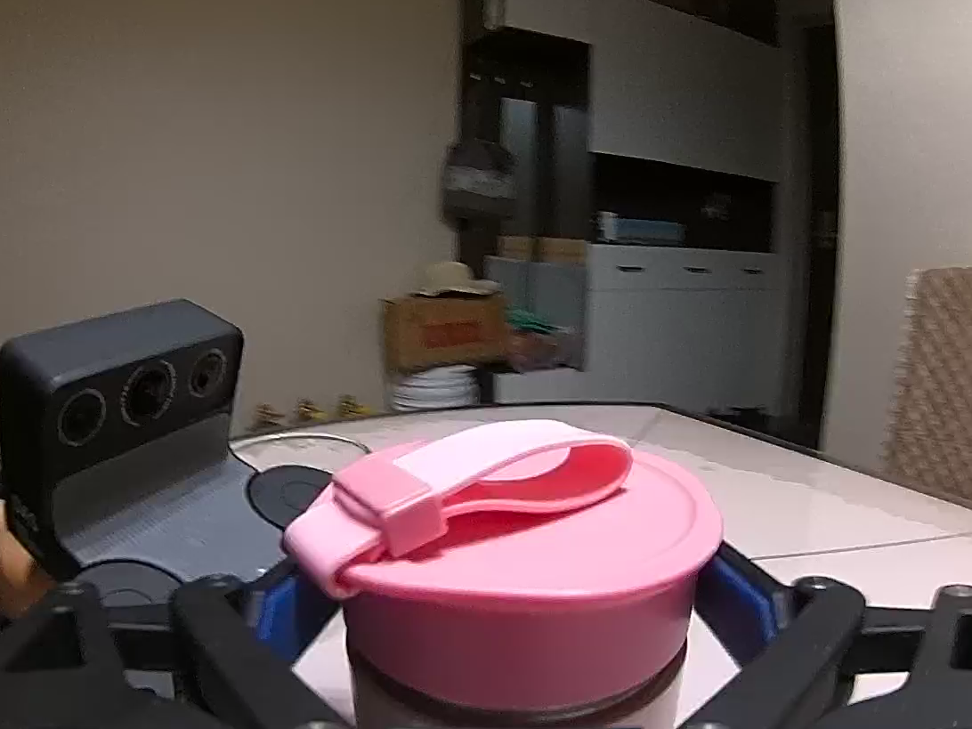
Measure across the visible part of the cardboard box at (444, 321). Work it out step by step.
Actual size ≈ 23.0 cm
Opposite edges: (443, 297), (446, 364)
Size in the image = √((446 − 443)² + (364 − 297)²) = 67 px
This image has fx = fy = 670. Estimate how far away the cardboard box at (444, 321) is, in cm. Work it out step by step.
Depth = focal length × actual size ÷ size in the image = 670 × 23.0 ÷ 67 = 230.0 cm
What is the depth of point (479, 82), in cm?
240.7
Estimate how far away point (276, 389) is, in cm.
232.9
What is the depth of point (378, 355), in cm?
250.4
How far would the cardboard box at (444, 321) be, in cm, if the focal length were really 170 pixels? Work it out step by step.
Depth = focal length × actual size ÷ size in the image = 170 × 23.0 ÷ 67 = 58.4 cm
